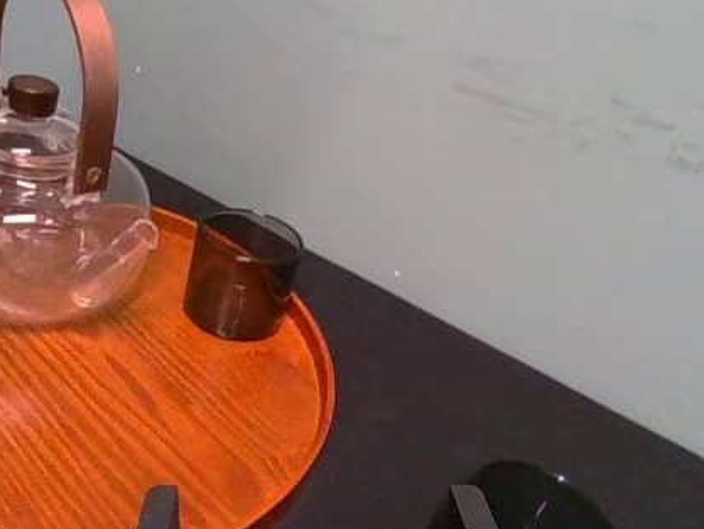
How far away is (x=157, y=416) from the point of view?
33.1 cm

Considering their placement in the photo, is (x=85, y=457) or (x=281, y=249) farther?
(x=281, y=249)

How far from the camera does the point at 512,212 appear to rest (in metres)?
0.484

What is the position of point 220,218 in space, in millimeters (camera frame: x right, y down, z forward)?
(-84, -29, 421)

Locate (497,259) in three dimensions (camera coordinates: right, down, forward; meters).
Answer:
(0.105, -0.003, 0.497)

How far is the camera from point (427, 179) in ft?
1.661

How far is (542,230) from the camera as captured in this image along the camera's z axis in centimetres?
47.7

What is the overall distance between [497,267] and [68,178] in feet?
0.996

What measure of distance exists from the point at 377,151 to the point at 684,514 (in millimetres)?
316

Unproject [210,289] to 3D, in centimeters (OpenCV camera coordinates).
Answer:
(-8.6, 1.5, 39.9)

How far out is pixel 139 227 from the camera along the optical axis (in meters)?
0.328

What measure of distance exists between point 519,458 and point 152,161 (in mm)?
426

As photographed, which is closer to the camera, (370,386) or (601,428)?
(370,386)

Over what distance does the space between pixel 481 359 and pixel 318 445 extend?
0.635 ft

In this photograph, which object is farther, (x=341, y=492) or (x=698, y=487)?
(x=698, y=487)

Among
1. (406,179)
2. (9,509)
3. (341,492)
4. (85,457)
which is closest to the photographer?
(9,509)

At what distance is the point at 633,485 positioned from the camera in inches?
16.02

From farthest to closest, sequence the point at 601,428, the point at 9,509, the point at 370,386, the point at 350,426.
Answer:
the point at 601,428, the point at 370,386, the point at 350,426, the point at 9,509

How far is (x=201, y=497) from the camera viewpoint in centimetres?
29.4

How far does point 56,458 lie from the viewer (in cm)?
28.7

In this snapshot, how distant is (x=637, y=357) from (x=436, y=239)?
0.162 metres

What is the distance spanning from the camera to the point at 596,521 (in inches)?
11.40

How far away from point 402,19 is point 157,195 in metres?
0.248
